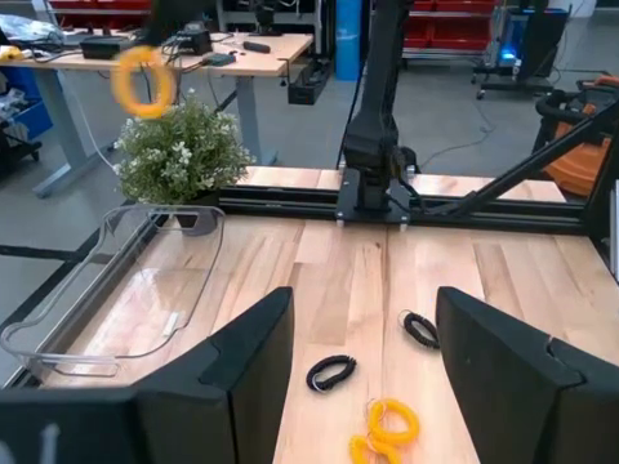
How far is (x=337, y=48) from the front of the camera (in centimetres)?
380.2

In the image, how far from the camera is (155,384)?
0.061m

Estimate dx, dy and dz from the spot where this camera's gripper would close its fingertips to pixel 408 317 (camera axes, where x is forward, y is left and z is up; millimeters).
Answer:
(428, -113, -91)

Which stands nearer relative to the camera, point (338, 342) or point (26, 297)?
point (338, 342)

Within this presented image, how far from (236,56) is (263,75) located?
0.266m

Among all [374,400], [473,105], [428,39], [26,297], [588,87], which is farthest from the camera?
[428,39]

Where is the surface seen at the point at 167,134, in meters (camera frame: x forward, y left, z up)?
(0.592, 0.198, 0.136)

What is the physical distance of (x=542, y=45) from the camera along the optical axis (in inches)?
132.94

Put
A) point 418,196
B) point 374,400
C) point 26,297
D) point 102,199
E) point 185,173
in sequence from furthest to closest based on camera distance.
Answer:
point 102,199
point 26,297
point 418,196
point 185,173
point 374,400

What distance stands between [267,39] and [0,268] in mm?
1712

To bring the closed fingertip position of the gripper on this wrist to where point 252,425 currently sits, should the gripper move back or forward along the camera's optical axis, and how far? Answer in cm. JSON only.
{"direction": "back", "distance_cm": 4.0}

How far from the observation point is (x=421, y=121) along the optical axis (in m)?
3.208

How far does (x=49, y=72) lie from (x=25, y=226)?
34.63 inches

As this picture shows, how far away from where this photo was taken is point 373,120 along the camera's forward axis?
62.0cm

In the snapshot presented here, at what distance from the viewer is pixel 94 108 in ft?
11.510

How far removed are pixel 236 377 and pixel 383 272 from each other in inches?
22.44

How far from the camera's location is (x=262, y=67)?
1.797 metres

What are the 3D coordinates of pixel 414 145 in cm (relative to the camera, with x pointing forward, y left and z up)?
(287.1, -73.2, 60.4)

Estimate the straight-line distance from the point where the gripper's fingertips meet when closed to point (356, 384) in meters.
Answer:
0.392

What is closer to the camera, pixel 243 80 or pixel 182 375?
pixel 182 375

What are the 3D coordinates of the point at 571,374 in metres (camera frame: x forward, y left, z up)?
(0.061, -0.040, -0.022)

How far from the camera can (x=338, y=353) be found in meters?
0.504

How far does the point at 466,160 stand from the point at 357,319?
2398mm

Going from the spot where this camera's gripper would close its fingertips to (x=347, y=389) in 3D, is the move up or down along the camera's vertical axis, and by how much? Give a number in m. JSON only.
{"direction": "down", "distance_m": 0.156}

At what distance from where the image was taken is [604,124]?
1.844ft

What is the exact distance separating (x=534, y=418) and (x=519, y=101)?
4.050 meters

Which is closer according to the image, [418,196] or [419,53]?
[418,196]
